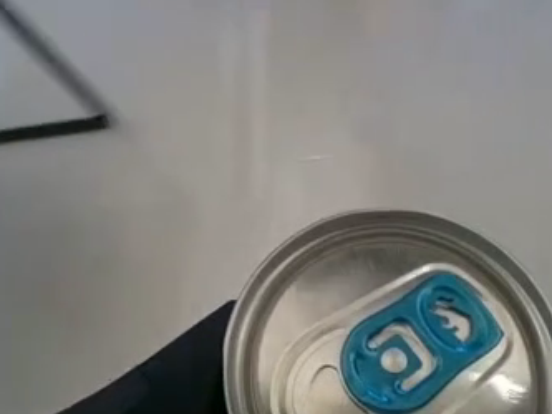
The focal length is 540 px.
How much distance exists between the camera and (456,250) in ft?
0.277

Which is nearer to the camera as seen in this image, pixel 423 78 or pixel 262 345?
pixel 262 345

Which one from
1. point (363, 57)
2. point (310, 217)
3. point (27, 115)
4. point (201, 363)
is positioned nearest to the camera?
point (201, 363)

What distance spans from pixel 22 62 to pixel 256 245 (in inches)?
10.07

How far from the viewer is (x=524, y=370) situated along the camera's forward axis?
7.6 cm

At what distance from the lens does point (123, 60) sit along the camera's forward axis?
40.3 centimetres

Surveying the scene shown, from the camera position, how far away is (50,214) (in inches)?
14.12

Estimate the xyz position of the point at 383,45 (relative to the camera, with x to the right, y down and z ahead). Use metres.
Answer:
(0.071, -0.105, 0.352)

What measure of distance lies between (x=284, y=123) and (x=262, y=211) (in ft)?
0.202

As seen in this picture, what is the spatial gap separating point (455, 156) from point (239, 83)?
151mm

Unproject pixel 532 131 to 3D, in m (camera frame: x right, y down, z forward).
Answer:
(0.147, -0.043, 0.301)

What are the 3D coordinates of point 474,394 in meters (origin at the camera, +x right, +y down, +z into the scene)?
(0.029, 0.028, 0.076)

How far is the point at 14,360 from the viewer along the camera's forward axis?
0.319m

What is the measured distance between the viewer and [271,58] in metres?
0.370

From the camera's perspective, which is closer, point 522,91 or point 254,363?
point 254,363

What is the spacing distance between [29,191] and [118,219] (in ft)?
0.247

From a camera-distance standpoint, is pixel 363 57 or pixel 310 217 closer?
pixel 310 217

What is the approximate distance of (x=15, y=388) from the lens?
1.020 ft

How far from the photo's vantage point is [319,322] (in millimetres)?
83

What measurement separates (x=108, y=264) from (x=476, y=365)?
28.7 cm

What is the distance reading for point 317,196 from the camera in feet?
1.040

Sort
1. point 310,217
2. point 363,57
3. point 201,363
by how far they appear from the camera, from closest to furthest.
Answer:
point 201,363 < point 310,217 < point 363,57

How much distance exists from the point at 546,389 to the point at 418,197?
0.765ft
